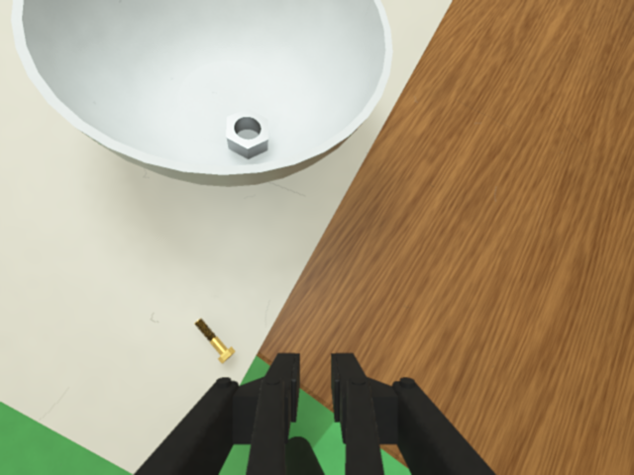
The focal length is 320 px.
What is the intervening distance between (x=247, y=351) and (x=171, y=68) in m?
0.147

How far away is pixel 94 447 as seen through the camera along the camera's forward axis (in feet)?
0.390

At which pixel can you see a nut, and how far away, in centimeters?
[243,124], 15.8 centimeters

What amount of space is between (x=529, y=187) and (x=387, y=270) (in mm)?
109

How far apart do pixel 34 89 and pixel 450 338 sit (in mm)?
237

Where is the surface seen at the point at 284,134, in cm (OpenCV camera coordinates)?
(-1.7, -5.4, 16.7)

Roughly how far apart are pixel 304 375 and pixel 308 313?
0.088 ft

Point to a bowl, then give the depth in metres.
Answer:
(207, 76), 0.170 metres

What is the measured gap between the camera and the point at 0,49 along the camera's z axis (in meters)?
0.158

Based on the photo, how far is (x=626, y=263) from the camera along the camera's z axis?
0.190 metres

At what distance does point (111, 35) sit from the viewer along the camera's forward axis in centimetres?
14.5

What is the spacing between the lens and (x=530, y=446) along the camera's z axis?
0.488ft

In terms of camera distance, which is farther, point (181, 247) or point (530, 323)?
point (530, 323)

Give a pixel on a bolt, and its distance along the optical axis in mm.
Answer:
[215, 340], 132 mm

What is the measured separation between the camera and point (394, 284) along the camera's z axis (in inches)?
6.32

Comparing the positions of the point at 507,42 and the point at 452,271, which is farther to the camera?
the point at 507,42

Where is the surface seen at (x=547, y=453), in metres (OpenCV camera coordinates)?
(0.108, 0.101, 0.149)

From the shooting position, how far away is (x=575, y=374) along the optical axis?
0.536 ft

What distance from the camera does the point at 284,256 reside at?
0.501 ft

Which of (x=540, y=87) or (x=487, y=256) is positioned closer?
(x=487, y=256)
